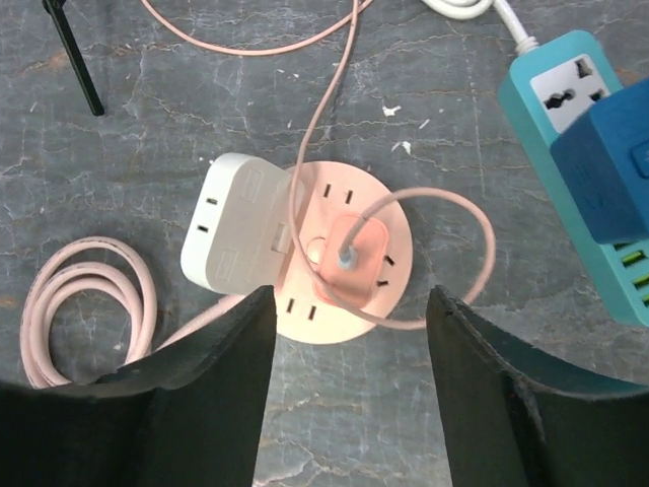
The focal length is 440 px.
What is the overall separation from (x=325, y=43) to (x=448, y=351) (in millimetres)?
232

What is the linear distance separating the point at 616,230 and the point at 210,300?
0.225 metres

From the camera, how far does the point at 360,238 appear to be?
0.193 m

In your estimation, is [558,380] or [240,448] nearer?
[558,380]

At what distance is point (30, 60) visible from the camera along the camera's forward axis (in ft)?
1.043

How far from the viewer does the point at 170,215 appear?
11.39 inches

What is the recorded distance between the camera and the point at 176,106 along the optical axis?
0.295 meters

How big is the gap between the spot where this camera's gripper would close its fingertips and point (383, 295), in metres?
0.086

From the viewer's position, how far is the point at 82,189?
30.2 centimetres

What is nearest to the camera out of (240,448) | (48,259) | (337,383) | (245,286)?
(240,448)

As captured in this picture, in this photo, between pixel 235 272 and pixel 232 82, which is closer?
pixel 235 272

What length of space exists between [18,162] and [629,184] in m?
0.361

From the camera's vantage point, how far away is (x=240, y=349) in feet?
0.339

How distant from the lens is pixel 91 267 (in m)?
0.279

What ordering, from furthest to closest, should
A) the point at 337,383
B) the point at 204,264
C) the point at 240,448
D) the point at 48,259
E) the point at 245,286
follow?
the point at 48,259
the point at 337,383
the point at 245,286
the point at 204,264
the point at 240,448

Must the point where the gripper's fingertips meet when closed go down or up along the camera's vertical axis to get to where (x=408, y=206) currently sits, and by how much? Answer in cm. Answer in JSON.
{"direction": "up", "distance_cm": 4.0}

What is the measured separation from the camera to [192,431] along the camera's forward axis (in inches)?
2.93

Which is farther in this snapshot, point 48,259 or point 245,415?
point 48,259

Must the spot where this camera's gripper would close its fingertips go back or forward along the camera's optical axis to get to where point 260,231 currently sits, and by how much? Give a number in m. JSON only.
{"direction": "forward", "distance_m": 0.064}

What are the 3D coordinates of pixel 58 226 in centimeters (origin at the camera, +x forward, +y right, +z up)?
(30.3, -17.6, 1.1)

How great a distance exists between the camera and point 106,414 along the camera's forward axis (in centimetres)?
5.0

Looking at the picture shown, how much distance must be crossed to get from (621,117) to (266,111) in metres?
0.198

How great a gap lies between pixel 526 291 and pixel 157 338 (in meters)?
0.227

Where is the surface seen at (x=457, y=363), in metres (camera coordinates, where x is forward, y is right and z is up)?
(0.102, 0.032, -0.029)

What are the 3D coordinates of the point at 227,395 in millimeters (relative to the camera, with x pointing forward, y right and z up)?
(94, -20, -32)

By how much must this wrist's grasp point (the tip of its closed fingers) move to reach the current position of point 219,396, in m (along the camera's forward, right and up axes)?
(-0.061, -0.030, -0.013)

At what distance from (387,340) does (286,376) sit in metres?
0.065
